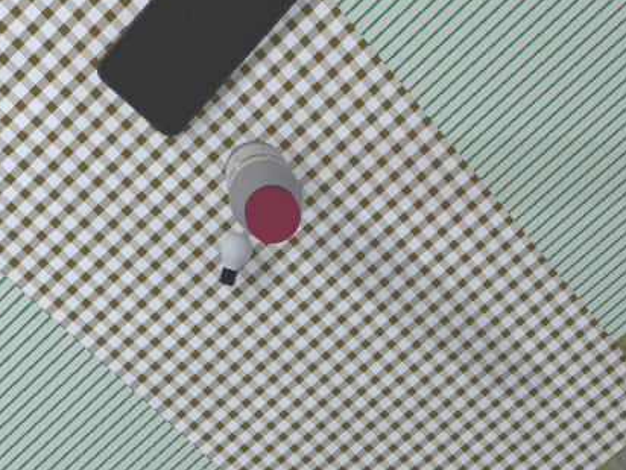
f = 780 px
Along the camera's viewing axis, point 283,101 is 54.5 cm out.
In this image, the depth of the bulb at 234,256 is roughly 54.4 cm.
In this photo, of the phone at 204,22 and the bottle at 263,192, the more distant one is the phone.
The depth of point 70,75 is 52.0 cm.
The image puts point 23,145 at a depth of 52.7 cm.
Along the camera's viewing axis, point 79,390 is 57.8 cm out.
From point 433,303 to the bulb at 234,256 it is 16.1 cm.
